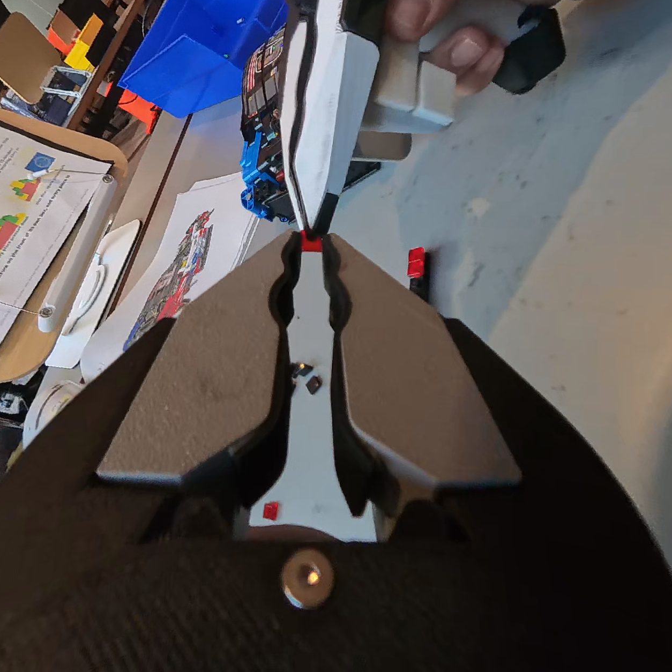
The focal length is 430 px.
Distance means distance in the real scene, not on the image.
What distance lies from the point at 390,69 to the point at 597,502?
141mm

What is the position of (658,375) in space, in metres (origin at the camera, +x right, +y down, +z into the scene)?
(0.109, 0.011, 0.157)

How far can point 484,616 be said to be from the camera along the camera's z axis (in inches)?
2.07

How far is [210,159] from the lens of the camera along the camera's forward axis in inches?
20.15

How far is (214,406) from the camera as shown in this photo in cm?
7.7

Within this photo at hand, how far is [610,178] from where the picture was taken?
18.6cm

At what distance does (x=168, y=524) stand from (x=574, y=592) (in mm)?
52

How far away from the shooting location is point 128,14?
177.0 cm

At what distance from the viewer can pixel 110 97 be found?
6.224 feet

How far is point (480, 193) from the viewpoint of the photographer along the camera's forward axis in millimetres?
228

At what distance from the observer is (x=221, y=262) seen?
1.274 ft

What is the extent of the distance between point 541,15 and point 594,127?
0.06m

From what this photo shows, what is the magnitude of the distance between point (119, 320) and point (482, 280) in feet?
1.25

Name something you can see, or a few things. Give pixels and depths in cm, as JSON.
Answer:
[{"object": "partly built car model", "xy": [264, 125], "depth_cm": 30.5}, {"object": "blue bin", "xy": [211, 8], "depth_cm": 64.3}, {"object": "grey tabletop", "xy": [634, 208], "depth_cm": 17.7}]

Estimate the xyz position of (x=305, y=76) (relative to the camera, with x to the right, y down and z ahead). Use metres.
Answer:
(-0.013, -0.106, 0.161)
